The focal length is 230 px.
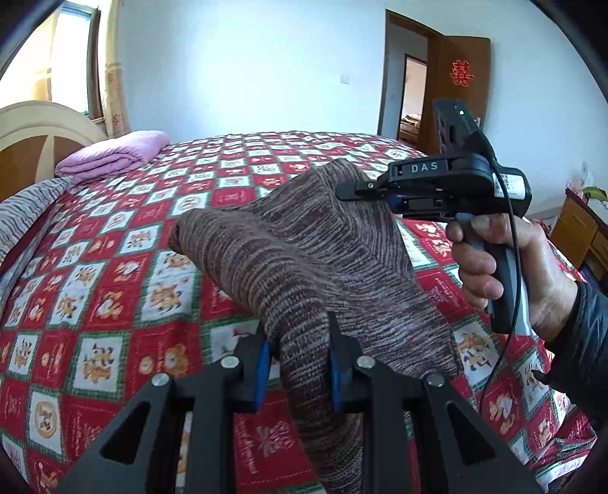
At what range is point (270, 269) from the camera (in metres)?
0.124

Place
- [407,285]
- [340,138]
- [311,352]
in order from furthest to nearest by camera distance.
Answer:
[340,138] → [407,285] → [311,352]

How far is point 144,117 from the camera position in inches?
57.25

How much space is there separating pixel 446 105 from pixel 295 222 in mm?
185

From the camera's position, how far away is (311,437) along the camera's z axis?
0.085 metres

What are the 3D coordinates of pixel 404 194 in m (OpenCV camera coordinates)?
(0.092, -0.055, 0.179)

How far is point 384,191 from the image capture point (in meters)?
0.187

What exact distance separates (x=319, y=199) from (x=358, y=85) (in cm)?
239.5

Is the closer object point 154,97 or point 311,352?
point 311,352

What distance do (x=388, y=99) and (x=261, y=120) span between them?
9.529 ft

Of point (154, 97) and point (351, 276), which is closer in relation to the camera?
point (351, 276)

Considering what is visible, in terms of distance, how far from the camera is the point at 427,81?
1960 mm

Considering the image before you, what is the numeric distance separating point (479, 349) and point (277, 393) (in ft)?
0.795

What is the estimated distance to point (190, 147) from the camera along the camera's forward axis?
965 millimetres

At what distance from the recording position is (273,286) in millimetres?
116

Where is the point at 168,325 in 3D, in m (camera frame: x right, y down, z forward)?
(-0.149, 0.076, 0.233)

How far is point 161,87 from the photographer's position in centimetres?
135.0

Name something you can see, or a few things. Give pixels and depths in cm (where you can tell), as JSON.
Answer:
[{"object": "wooden door", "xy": [456, 95], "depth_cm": 164.6}, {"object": "wooden dresser", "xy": [581, 228]}, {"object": "folded pink blanket", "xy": [114, 156], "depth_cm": 67.3}, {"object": "brown marled knit garment", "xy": [304, 258]}]
